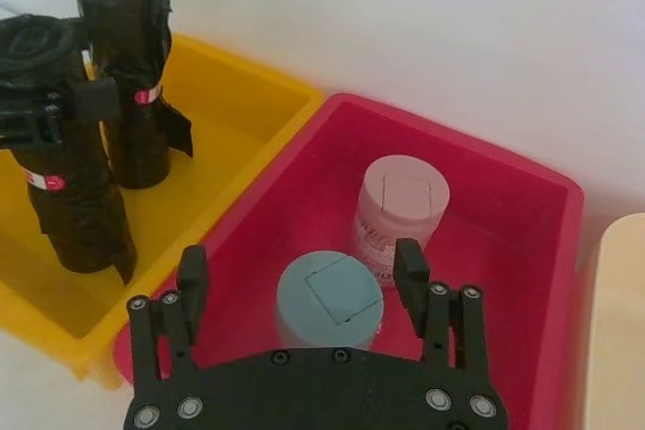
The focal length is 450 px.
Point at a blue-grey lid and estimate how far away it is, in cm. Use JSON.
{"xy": [329, 296], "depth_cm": 20.4}
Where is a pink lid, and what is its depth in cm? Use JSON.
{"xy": [403, 195], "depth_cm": 25.4}
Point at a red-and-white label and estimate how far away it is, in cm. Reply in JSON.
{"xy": [48, 181], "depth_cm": 23.5}
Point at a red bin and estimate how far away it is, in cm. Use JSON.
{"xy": [509, 224], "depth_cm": 31.5}
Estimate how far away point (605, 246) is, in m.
0.26
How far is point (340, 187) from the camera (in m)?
0.36
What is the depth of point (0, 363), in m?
0.26
